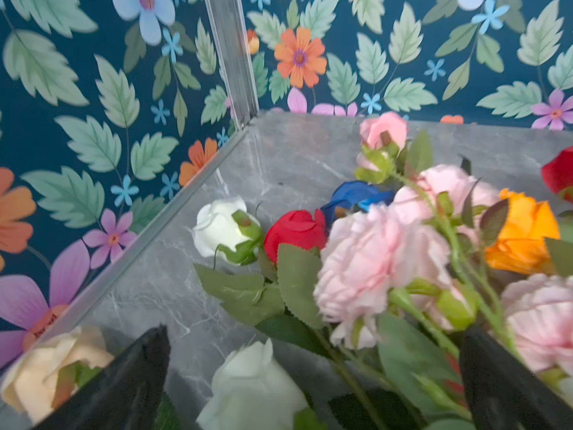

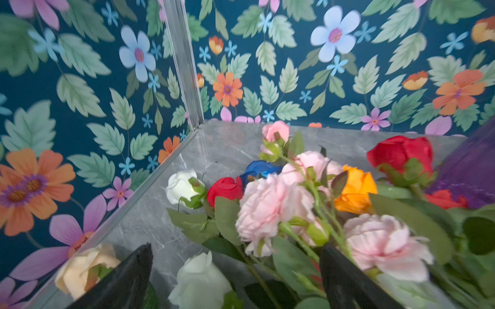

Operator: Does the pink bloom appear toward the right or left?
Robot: right
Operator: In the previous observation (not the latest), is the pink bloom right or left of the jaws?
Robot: right
